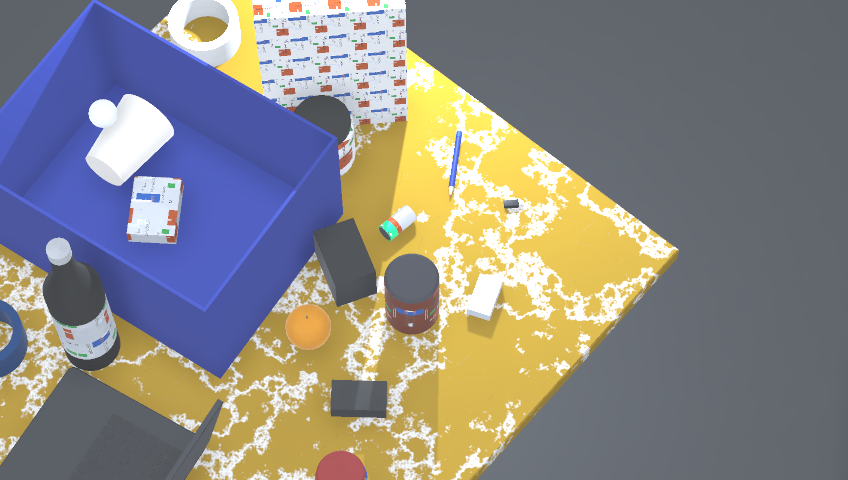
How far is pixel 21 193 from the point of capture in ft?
9.584

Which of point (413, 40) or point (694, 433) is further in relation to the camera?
point (413, 40)

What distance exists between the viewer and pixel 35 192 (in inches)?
115.51

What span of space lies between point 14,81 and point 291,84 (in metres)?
1.263

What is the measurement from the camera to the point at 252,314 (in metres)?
2.790

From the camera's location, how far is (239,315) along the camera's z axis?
2.743 meters

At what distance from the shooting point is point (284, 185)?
2.939 metres

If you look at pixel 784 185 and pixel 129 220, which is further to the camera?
pixel 784 185

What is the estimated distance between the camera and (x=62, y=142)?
116.33 inches

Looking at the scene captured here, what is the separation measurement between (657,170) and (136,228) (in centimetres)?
131.6

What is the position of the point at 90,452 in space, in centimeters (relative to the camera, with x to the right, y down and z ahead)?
(-44.3, 28.2, 274.9)

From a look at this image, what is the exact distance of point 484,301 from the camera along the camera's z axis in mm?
2843

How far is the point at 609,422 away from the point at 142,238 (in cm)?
110.8

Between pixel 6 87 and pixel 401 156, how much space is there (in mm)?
1276

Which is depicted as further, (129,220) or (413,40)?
(413,40)

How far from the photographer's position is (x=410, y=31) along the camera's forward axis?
402.3 cm

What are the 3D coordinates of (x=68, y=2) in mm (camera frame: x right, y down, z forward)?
(-696, -465, 4053)
